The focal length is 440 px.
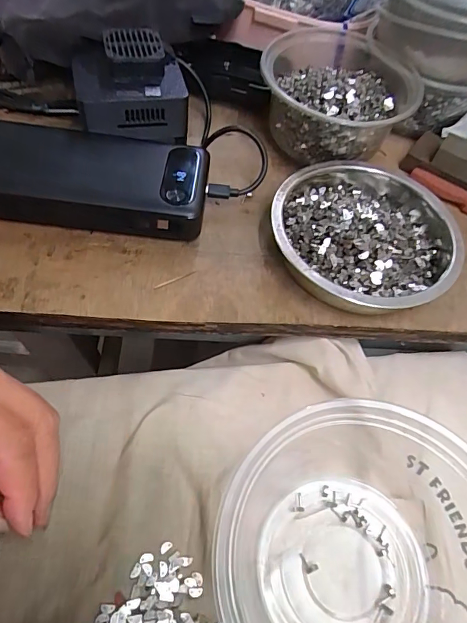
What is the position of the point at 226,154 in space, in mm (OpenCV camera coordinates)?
(-5, -127, 353)

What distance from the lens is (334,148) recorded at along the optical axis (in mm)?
312

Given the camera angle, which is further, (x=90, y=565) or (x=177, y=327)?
(x=177, y=327)

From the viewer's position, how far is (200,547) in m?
0.219

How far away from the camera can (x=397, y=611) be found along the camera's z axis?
217mm

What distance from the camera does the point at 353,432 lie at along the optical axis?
258 mm

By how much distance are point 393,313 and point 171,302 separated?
141 mm

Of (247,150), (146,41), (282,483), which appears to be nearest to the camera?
(282,483)

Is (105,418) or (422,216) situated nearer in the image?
(105,418)

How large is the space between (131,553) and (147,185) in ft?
0.692

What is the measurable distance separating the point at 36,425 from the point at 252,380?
0.131m

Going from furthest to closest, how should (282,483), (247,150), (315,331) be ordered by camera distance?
(247,150) → (315,331) → (282,483)

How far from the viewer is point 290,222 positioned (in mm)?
282

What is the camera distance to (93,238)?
288mm

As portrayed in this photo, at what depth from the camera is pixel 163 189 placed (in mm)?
279

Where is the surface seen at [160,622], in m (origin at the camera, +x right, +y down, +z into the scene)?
(-0.033, 0.143, 0.200)

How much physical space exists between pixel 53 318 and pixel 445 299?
249 millimetres

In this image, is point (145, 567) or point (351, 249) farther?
point (351, 249)

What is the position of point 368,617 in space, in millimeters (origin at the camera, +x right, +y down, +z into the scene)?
(66, 151, 215)

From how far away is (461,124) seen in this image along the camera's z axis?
13.93 inches

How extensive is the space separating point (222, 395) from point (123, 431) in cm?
6.1

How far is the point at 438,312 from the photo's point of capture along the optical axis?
0.283 meters

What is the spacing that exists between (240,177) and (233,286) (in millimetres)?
115
